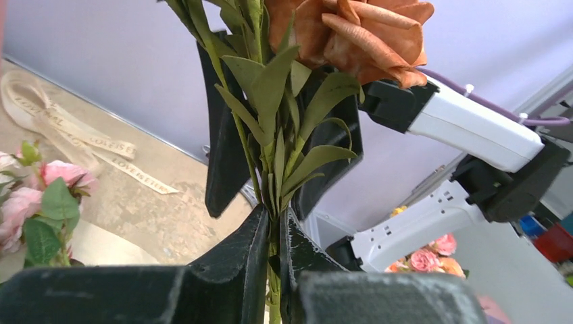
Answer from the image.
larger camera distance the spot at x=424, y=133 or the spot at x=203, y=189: the spot at x=203, y=189
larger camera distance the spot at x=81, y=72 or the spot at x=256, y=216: the spot at x=81, y=72
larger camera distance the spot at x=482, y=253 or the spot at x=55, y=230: the spot at x=482, y=253
